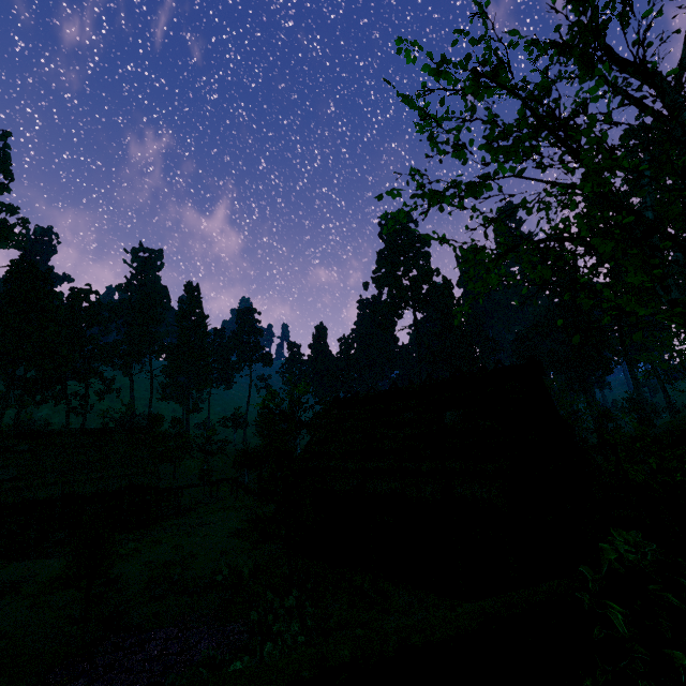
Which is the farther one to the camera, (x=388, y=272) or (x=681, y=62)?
(x=388, y=272)

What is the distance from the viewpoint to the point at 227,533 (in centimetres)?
2231

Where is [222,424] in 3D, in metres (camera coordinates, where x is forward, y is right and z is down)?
(64.75, -22.76, 15.48)

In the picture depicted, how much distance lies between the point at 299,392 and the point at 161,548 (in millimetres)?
29453

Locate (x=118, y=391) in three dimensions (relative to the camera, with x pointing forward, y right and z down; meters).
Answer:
(57.31, -37.52, 8.15)

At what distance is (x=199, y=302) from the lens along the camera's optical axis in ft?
227

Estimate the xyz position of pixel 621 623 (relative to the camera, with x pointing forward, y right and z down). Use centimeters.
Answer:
(145, 118, 119)

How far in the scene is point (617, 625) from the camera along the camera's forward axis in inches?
56.9

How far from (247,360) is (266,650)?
6867 cm

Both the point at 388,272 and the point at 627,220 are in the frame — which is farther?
the point at 388,272

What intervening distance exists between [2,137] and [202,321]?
44.4 meters

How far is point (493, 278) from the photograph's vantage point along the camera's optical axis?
9742 mm

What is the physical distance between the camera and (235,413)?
66500mm

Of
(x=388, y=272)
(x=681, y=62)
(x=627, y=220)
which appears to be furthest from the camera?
(x=388, y=272)

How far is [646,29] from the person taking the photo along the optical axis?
713cm

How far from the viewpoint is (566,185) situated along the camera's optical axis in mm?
7227

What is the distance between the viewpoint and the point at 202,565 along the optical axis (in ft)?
59.6

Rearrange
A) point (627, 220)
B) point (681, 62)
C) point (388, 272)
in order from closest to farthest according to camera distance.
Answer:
point (627, 220)
point (681, 62)
point (388, 272)

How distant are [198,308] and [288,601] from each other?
65.7 metres

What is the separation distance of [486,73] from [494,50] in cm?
75

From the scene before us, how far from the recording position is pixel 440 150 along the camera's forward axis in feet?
25.6

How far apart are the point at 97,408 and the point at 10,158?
51459mm
